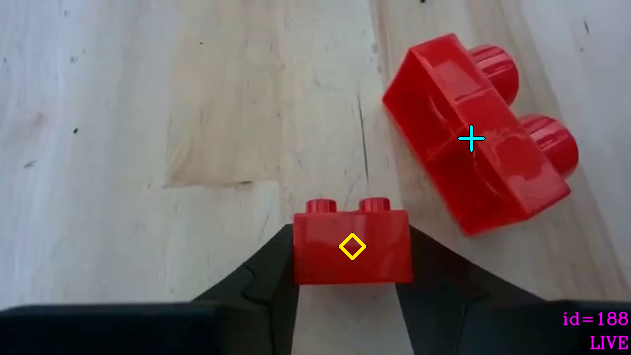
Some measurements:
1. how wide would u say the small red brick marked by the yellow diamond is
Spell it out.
Two centimetres.
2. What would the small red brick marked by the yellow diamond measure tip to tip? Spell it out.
Three centimetres.
